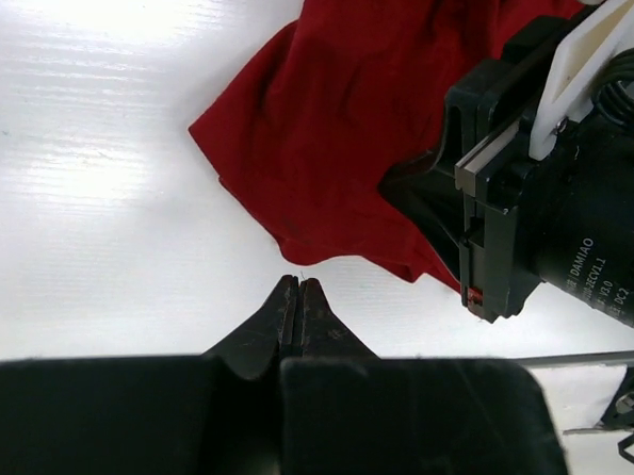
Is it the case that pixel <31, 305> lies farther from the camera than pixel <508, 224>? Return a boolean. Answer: true
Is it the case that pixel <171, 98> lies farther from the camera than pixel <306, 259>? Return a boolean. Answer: false
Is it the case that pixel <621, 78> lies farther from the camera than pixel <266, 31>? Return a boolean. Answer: false
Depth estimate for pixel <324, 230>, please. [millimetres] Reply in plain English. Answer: The depth is 234 mm.
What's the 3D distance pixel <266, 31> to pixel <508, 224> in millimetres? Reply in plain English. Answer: Estimated: 154 mm.
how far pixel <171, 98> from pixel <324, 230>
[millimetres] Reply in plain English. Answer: Just about 105 mm.
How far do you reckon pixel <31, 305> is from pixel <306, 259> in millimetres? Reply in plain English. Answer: I get 158 mm.
